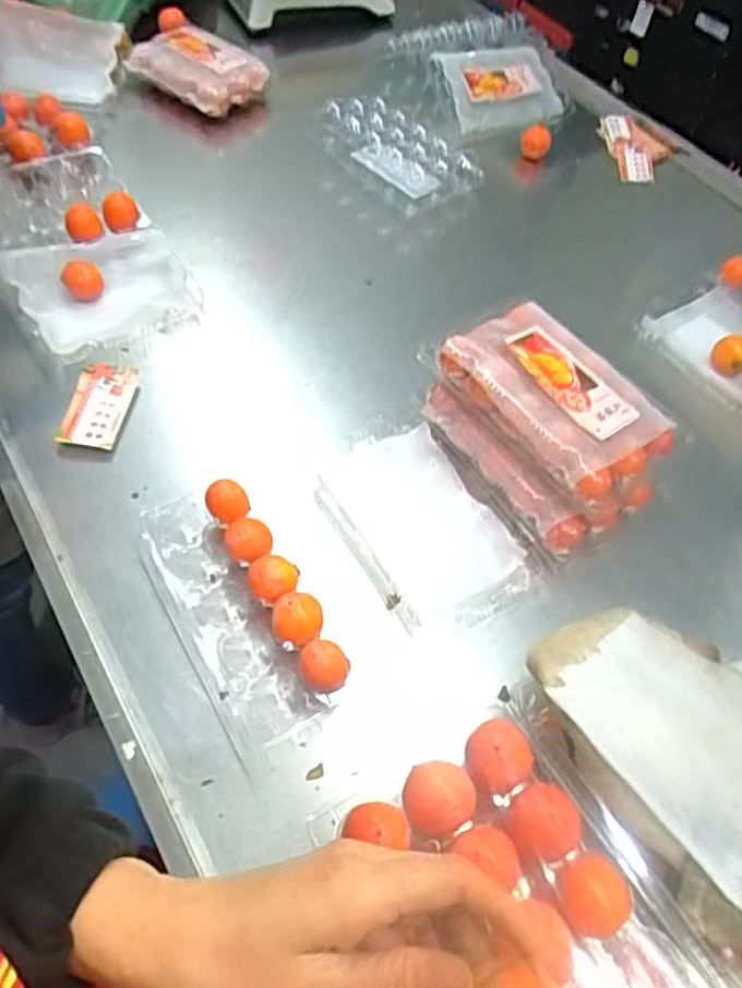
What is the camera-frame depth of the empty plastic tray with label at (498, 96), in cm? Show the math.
Edges: (433, 55), (563, 113)
Physical size across the line of sight ≈ 22.6 cm
Size in pixels = √((563 − 433)² + (113 − 55)²) = 142 px
Focal length ≈ 700 px
Distance = focal length × physical size / size in pixels = 700 × 22.6 / 142 = 111.4 cm
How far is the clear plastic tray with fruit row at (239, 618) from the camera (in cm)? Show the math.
Edges: (146, 513), (296, 729)
Physical size across the line of sight ≈ 22.4 cm
Size in pixels = √((296 − 146)² + (729 − 513)²) = 263 px
Distance = focal length × physical size / size in pixels = 700 × 22.4 / 263 = 59.6 cm
